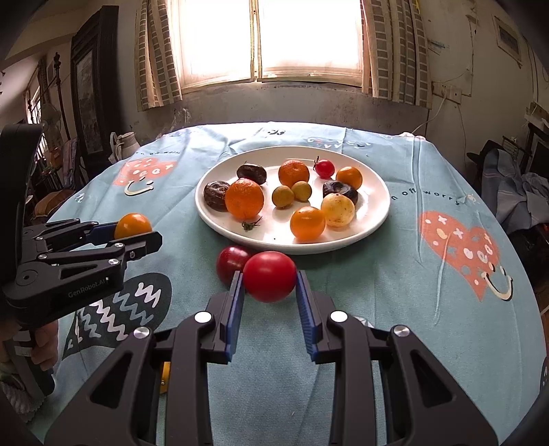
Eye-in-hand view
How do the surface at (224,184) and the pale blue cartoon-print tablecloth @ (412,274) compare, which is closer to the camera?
Of the surface at (224,184) and the pale blue cartoon-print tablecloth @ (412,274), nearest the camera position is the pale blue cartoon-print tablecloth @ (412,274).
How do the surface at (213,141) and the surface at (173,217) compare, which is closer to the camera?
Of the surface at (213,141) and the surface at (173,217), nearest the camera position is the surface at (173,217).
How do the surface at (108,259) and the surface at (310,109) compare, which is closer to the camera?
Of the surface at (108,259) and the surface at (310,109), nearest the camera position is the surface at (108,259).
